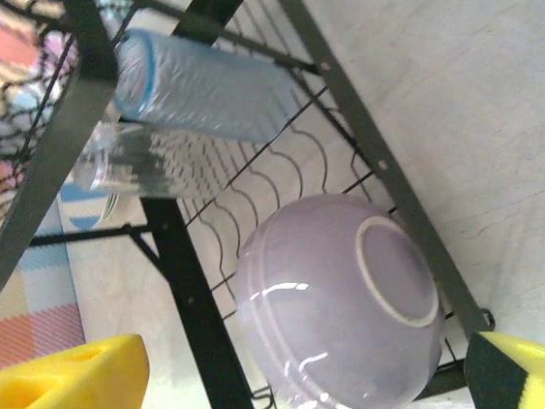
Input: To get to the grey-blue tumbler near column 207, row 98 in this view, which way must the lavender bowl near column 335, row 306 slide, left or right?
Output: left
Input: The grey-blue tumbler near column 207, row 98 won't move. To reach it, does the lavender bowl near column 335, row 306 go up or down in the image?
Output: up
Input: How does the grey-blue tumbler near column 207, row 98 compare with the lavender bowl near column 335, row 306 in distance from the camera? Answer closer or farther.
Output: farther
